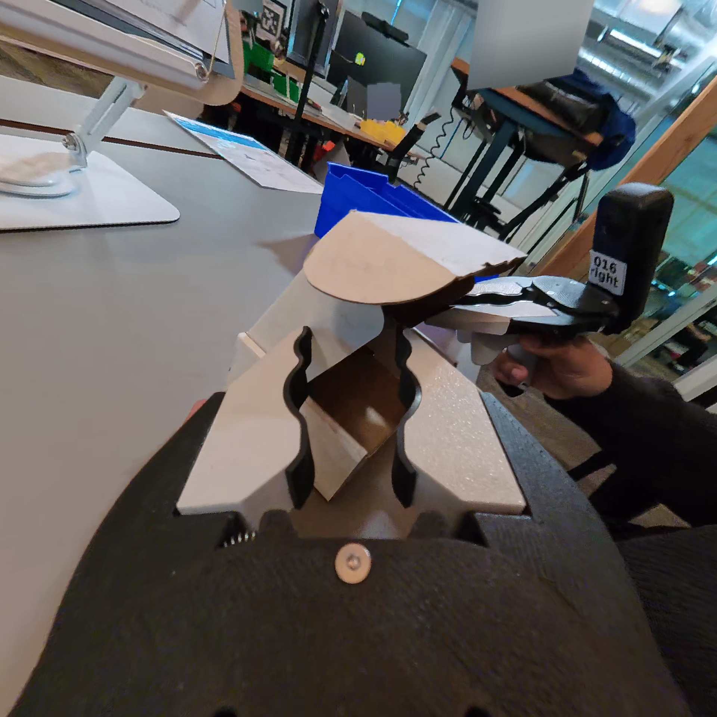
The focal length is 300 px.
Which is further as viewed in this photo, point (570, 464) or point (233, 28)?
point (570, 464)

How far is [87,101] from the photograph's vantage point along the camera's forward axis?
47.5 centimetres

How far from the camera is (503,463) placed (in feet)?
0.235

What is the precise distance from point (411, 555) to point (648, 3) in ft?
19.287

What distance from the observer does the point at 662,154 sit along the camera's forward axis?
6.487 feet

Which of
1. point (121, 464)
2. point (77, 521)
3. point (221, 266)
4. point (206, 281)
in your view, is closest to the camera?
point (77, 521)

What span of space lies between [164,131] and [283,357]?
0.665m

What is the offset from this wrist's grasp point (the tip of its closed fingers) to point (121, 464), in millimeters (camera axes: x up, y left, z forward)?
(-69, 122, 2)

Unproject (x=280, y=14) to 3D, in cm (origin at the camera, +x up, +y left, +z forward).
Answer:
(304.5, 69.3, 266.5)

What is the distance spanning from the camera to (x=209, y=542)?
0.056 metres

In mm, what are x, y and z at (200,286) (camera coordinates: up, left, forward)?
(67, 147, 280)

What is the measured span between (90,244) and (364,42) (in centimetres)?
694.1

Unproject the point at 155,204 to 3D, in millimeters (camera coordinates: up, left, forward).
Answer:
(175, 230, 341)

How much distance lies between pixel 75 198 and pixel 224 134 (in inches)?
20.78

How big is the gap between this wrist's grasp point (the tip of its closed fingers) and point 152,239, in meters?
0.270

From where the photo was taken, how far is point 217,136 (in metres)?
0.648

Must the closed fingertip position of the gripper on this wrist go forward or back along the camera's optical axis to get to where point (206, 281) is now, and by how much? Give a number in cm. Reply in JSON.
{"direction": "forward", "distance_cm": 13.5}

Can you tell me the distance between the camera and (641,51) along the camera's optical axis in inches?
152.79

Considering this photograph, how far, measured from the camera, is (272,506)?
65 millimetres

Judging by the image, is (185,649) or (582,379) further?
(582,379)

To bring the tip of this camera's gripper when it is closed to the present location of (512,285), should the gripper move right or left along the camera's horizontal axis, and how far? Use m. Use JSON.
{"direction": "right", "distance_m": 0.147}

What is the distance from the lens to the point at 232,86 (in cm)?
30.4

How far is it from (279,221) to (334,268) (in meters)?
0.411

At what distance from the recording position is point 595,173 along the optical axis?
3863 mm

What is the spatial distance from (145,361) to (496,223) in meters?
2.397

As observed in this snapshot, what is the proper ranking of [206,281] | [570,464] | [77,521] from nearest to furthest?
[77,521], [206,281], [570,464]

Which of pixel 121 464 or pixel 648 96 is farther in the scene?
pixel 648 96
